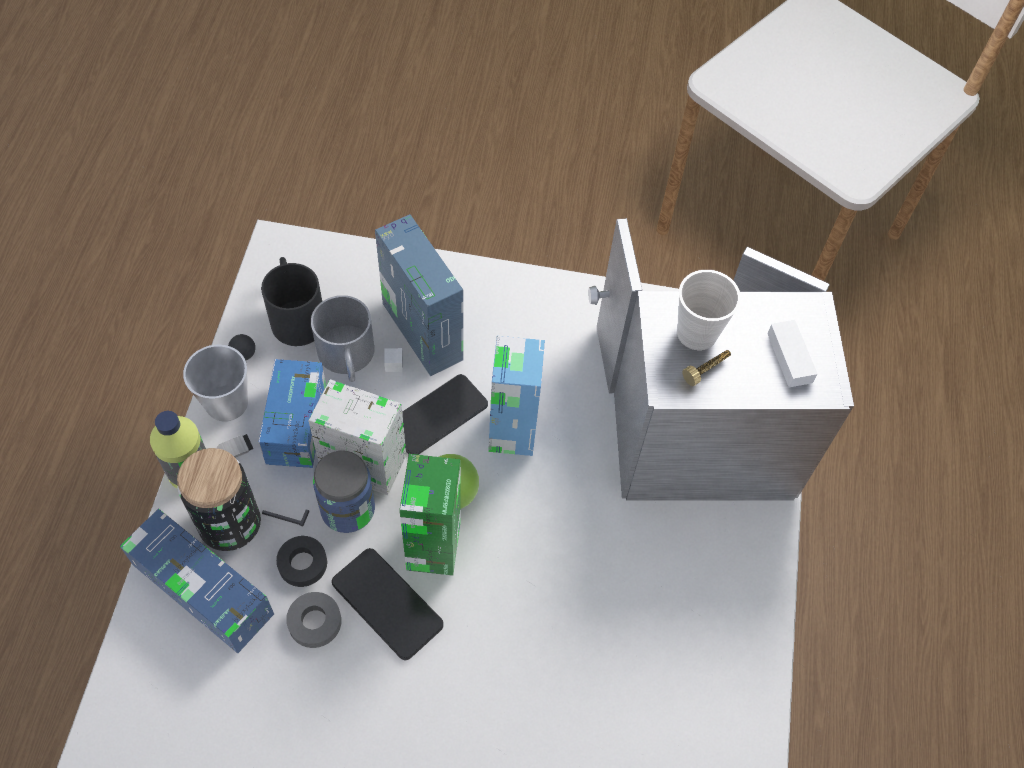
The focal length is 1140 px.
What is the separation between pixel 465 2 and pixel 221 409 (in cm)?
173.3

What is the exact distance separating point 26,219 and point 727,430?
1822mm

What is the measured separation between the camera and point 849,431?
2365mm

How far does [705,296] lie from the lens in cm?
141.0

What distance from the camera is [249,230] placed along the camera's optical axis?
2567 mm

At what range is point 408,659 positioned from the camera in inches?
58.18

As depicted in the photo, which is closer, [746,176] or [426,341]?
[426,341]

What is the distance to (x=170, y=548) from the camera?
1470 mm

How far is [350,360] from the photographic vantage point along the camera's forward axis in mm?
1624

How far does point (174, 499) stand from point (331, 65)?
1.574 m

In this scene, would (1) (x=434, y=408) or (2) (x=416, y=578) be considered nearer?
(2) (x=416, y=578)

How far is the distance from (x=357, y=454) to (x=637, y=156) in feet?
4.779

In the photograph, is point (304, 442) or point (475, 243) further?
point (475, 243)

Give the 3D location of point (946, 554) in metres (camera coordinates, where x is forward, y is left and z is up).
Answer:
(2.235, -0.853, -0.335)

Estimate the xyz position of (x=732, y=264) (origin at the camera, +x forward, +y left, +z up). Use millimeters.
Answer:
(2571, -498, 270)

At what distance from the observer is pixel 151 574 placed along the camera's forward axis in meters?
1.467

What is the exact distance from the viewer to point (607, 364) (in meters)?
1.680

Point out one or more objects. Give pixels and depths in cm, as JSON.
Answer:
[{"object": "cup", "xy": [706, 303], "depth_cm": 141.9}]
